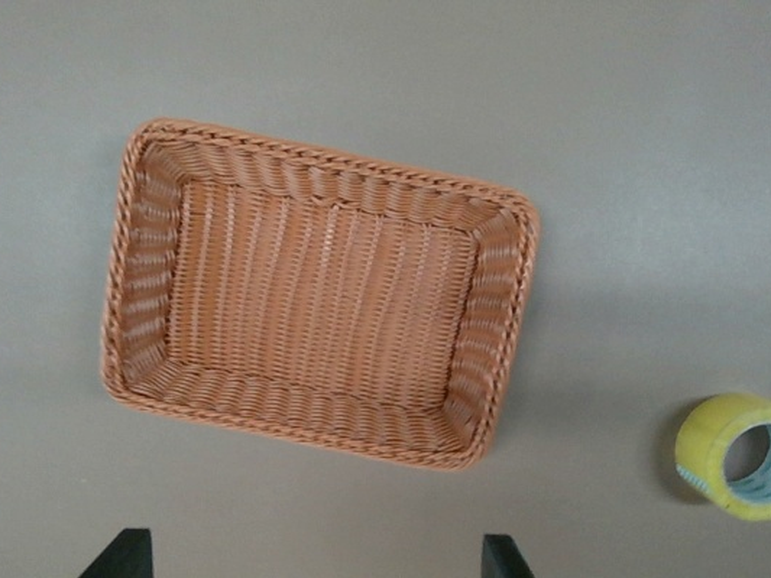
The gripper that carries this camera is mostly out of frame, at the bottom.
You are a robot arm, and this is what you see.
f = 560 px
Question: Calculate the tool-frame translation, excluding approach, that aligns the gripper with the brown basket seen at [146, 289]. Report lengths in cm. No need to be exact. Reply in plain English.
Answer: In the wrist camera view, aligning the jaws with the brown basket takes a move of 18 cm to the left and 9 cm up.

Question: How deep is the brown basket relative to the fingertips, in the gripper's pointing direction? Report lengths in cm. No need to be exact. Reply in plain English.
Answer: The along-axis distance from the fingertips to the brown basket works out to 35 cm.

